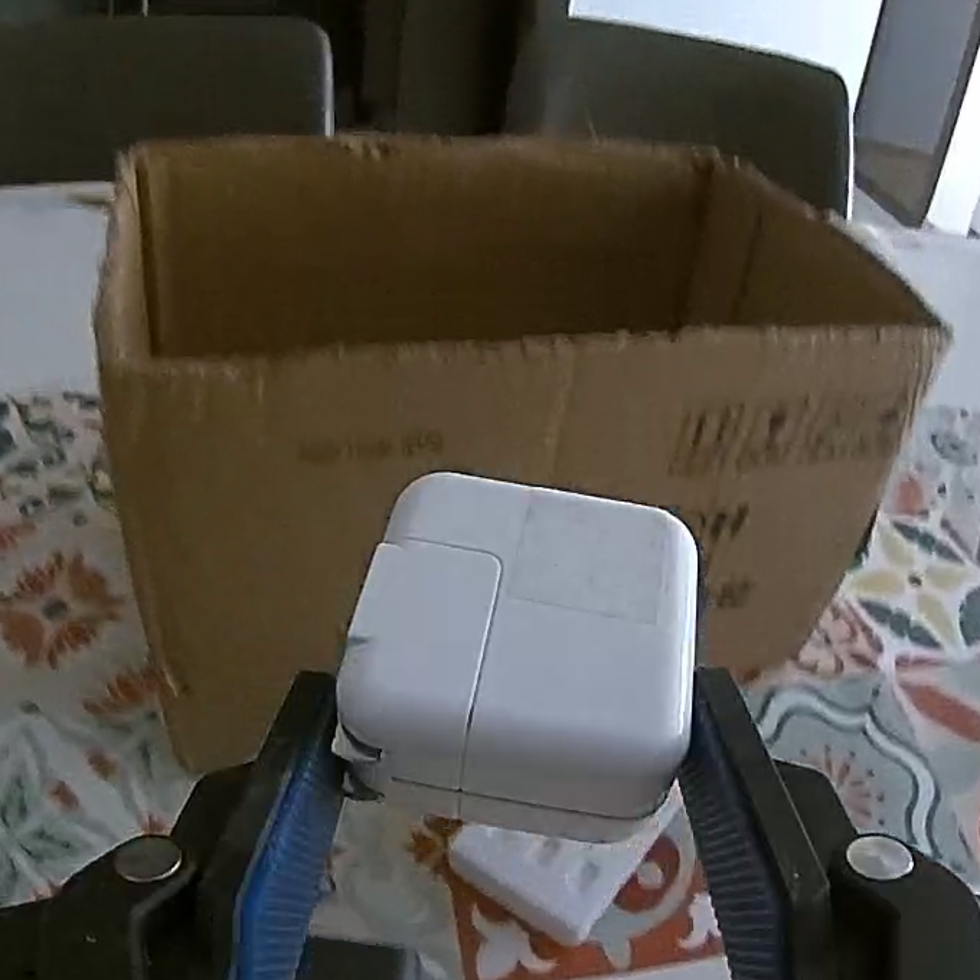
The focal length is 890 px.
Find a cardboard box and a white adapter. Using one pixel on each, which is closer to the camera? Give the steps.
Cardboard box: at (323, 326), depth ≈ 32.9 cm
White adapter: at (516, 676), depth ≈ 10.1 cm
Depths: 10.1 < 32.9
Answer: white adapter
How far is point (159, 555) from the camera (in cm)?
19.3
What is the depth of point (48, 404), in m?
0.396
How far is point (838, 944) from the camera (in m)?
0.067
